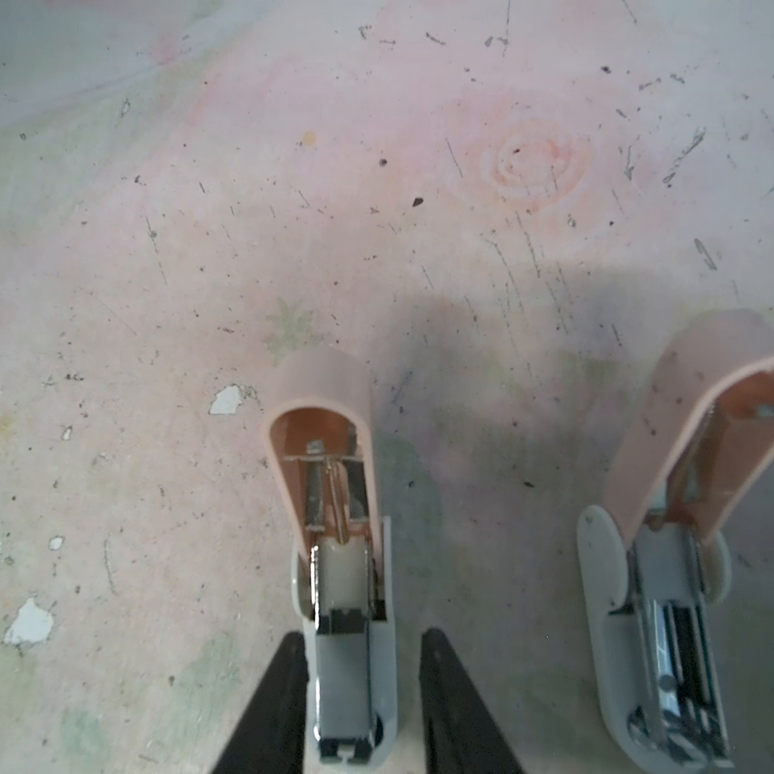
What is the distance that the fingertips are from the open stapler at (345, 578)? In inches, please. Roughly is fine.

1

Checking: how far is the staples at (345, 682) from my camera right now? In inches, please. Roughly is fine.

5

Find the gripper displacement, left-right and up-down in the camera view, that aligns it with the staples at (345, 682). In inches, please. Roughly is fine. Count right and up as positive.

0, -1

